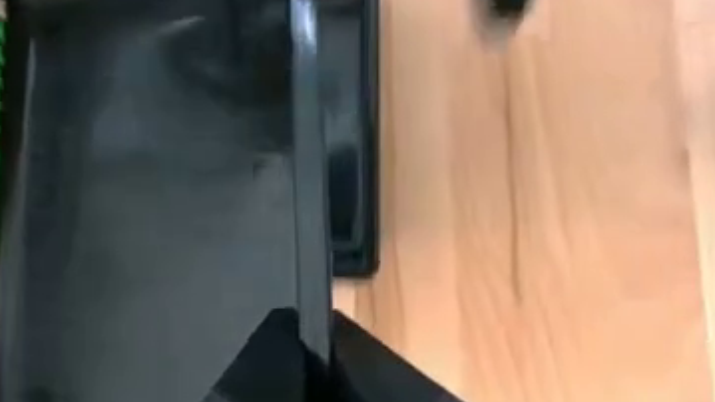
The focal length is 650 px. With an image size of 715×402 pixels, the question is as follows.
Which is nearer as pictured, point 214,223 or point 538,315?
point 214,223

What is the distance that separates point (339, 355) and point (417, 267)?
217 mm

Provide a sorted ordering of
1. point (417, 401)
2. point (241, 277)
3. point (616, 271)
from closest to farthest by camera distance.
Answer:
point (417, 401), point (241, 277), point (616, 271)

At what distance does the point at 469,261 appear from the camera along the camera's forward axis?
0.296m

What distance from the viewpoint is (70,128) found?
0.174 m

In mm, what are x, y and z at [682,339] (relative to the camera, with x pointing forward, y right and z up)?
(274, 127, -55)

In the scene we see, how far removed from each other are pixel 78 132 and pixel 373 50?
0.126 metres

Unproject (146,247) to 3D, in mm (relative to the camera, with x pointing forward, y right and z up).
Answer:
(162, -55, -12)

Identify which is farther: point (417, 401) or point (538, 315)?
point (538, 315)

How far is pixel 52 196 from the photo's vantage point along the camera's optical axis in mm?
170

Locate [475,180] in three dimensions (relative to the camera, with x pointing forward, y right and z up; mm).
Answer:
(300, 51, 9)

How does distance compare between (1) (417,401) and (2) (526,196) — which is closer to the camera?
(1) (417,401)

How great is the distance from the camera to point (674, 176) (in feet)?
0.927

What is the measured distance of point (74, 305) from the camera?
0.527 feet

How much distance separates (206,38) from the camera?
0.172 meters

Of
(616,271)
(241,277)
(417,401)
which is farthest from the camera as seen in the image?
(616,271)

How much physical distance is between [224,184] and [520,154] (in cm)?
17.1

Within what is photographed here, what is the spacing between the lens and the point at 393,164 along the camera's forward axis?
30.9 cm

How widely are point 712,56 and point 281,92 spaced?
0.202 metres

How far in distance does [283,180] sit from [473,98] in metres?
0.164

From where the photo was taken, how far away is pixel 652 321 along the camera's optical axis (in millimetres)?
277

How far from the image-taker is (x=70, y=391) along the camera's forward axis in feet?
0.508
